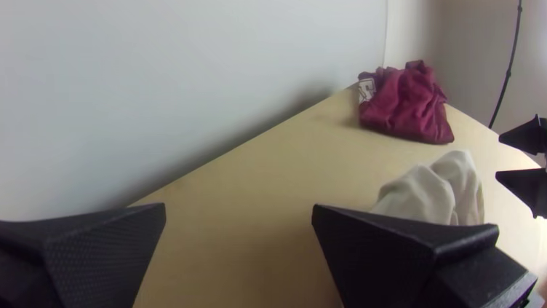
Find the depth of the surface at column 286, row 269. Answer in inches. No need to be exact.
11 inches.
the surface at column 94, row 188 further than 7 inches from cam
Yes.
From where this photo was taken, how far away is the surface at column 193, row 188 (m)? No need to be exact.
0.38 meters.
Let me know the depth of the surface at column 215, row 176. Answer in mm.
403 millimeters.
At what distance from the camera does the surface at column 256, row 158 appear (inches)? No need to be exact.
17 inches.
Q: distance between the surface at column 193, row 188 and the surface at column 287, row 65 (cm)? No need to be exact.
38 centimeters.
